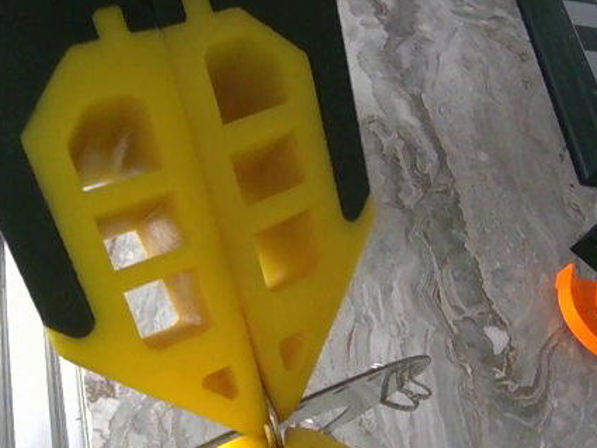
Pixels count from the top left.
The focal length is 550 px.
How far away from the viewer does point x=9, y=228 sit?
It's roughly 6.1 centimetres from the lens.
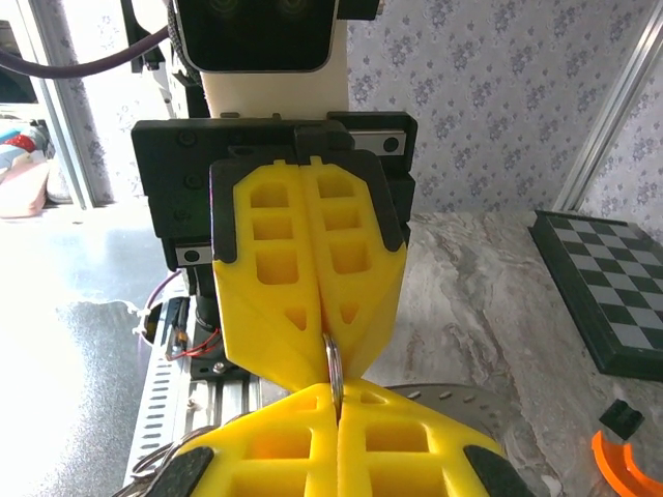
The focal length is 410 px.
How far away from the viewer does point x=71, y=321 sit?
It's roughly 52.5 centimetres from the lens.
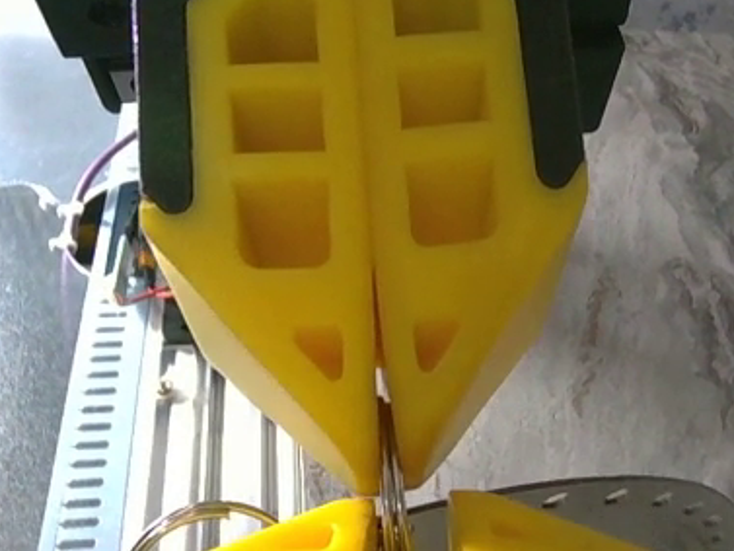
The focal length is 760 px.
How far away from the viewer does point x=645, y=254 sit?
It's roughly 53.9 centimetres from the lens.
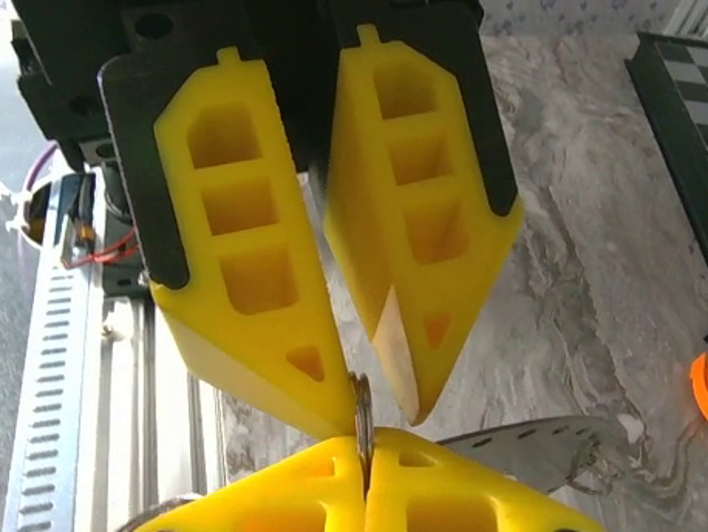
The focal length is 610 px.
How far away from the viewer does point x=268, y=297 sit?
It's roughly 10.4 centimetres from the lens.
